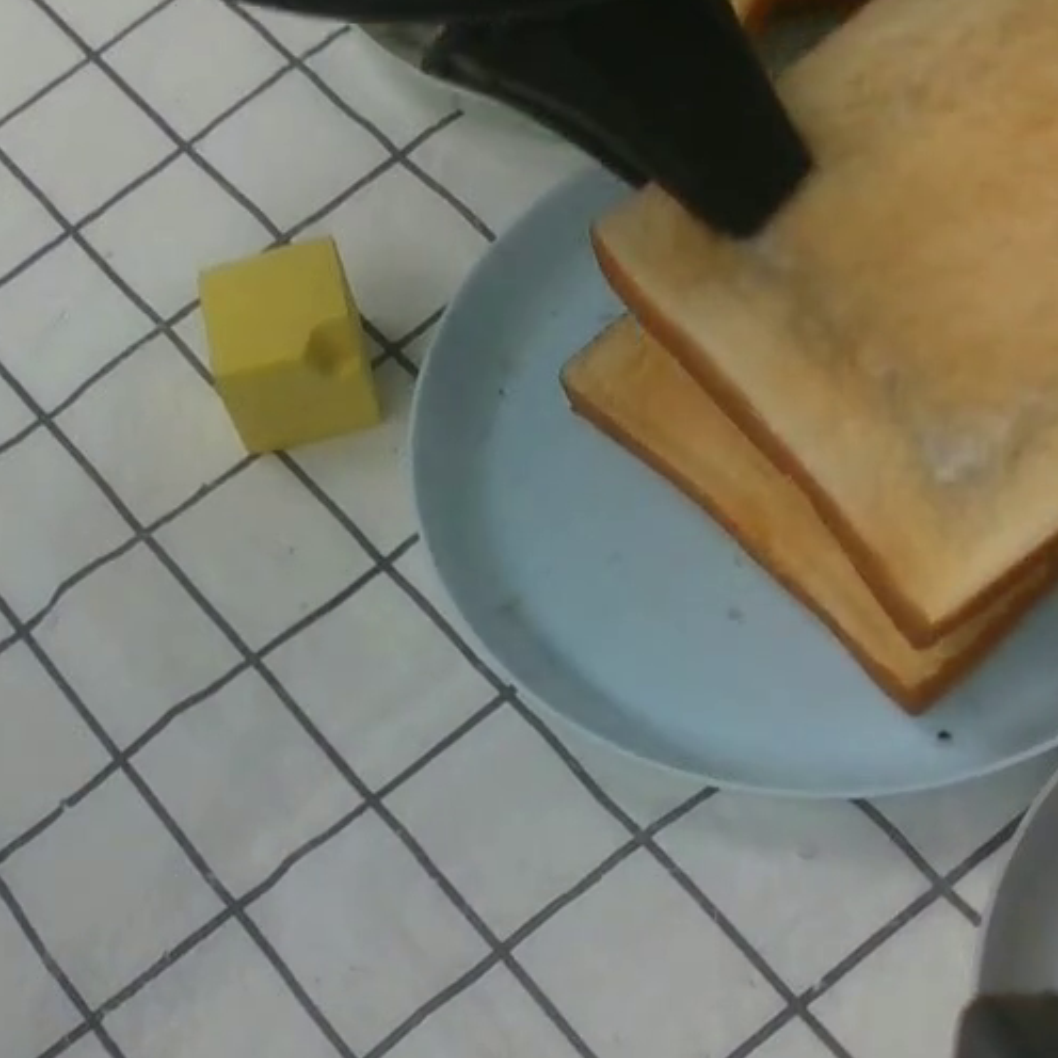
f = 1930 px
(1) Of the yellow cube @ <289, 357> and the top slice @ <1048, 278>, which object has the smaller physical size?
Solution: The yellow cube
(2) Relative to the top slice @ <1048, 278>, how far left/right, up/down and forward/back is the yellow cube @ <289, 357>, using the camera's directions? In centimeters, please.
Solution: Left by 15.3 centimetres, down by 0.4 centimetres and forward by 7.0 centimetres
